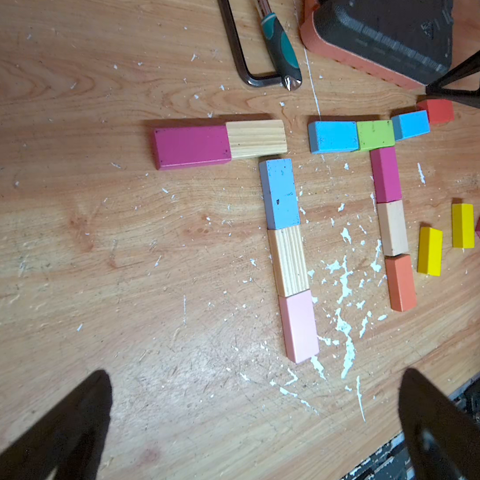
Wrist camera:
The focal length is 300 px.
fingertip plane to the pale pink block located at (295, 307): 15.2cm
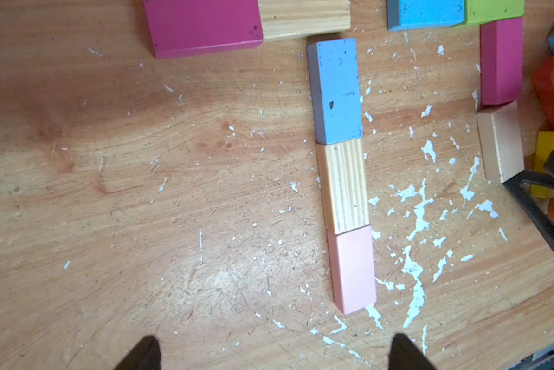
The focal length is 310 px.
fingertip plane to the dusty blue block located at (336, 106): 13.6cm
